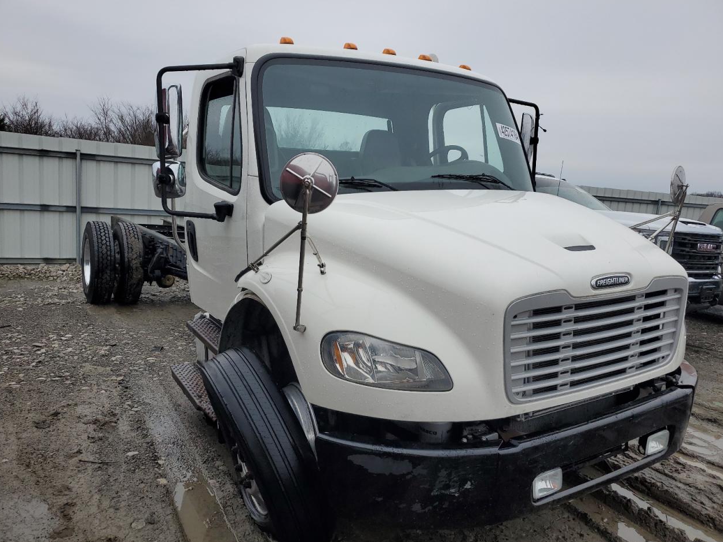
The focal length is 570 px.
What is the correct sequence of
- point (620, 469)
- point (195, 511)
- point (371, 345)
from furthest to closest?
point (195, 511)
point (620, 469)
point (371, 345)

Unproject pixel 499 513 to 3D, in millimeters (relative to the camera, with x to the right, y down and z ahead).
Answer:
(489, 863, 2011)

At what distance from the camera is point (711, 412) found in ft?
14.9

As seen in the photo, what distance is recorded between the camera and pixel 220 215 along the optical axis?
3.27 meters

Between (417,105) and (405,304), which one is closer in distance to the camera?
(405,304)

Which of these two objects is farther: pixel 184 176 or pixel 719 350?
pixel 719 350

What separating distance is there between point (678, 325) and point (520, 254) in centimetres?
99

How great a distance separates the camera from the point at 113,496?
3.02m

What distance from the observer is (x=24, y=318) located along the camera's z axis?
683 cm

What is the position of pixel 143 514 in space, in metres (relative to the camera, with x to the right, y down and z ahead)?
(-1.10, 1.23, 2.86)

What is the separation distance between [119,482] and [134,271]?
4686 millimetres

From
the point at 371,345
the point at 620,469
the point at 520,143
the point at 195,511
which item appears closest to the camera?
the point at 371,345

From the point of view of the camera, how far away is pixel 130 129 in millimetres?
27408

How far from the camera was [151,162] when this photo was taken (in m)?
12.0

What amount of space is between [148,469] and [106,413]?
101 centimetres

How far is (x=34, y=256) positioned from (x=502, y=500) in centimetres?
1157

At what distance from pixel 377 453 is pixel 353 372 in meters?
0.29

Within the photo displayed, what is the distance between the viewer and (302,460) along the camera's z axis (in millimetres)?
2160

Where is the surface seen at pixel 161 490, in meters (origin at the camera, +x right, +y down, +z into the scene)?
(-1.09, 1.20, 3.10)

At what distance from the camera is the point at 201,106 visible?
3.80 meters

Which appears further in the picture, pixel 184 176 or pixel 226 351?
pixel 184 176

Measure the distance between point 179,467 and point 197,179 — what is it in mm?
1823

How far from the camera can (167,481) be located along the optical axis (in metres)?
3.20
